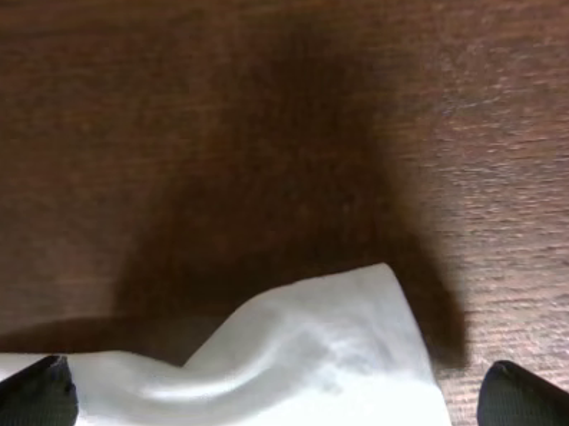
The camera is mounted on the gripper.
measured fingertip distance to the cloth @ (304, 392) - 0.011 m
